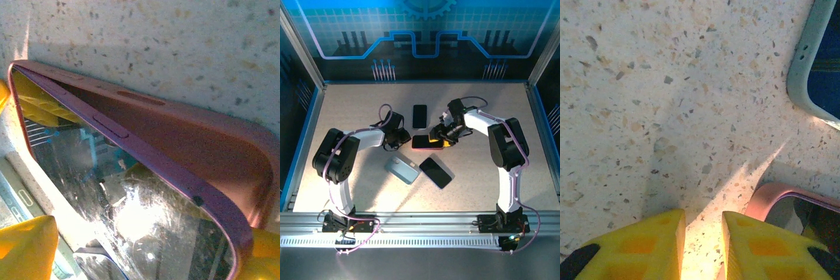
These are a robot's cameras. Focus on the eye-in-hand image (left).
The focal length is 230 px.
Q: need distance pixel (148, 226) to the pink case near (198, 152)
(Unit: cm)
A: 3.2 cm
Q: Let me know the depth of pixel (111, 238). (Unit: cm)
A: 10.6 cm
Q: How far is pixel (93, 163) from me, looking through this camera? (Unit: cm)
A: 9.2 cm
Q: For this image, determine the depth of the pink case near (198, 152). (Unit: cm)
A: 8.7 cm
Q: If I'm looking through this camera, how far away is pixel (237, 31)? (Unit: cm)
A: 6.8 cm
